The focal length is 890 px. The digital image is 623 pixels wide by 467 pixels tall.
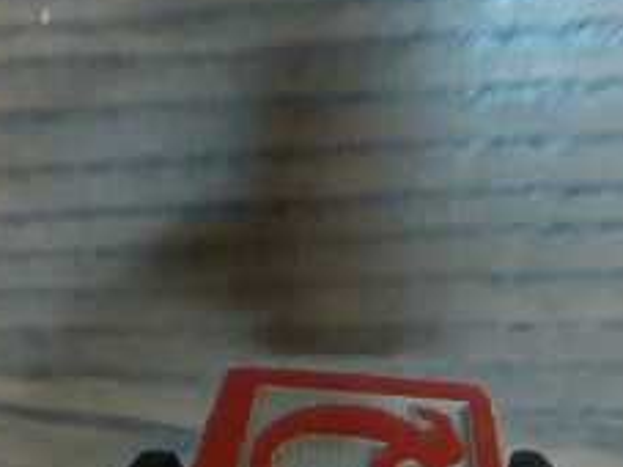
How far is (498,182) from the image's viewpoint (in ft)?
0.432

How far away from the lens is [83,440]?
0.461 ft

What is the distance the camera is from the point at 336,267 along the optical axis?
135 mm

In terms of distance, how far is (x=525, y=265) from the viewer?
0.133 metres

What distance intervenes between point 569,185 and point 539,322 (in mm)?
21

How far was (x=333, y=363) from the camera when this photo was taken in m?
0.137

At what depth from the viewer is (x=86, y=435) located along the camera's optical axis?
5.52 inches

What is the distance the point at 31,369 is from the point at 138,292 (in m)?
0.021

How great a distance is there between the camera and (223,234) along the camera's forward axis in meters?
0.135

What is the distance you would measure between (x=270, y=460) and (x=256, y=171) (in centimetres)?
5.7

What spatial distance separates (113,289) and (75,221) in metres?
0.012

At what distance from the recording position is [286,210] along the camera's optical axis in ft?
0.438

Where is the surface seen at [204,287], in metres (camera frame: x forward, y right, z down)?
(0.136, -0.016, 0.008)

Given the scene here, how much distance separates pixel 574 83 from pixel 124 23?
6.7 cm

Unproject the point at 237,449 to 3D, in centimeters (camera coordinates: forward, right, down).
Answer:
(8.6, -0.7, 2.0)

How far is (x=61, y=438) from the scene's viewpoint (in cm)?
14.1

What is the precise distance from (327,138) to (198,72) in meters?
0.021

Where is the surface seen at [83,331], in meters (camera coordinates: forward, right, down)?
(0.138, -0.035, 0.015)
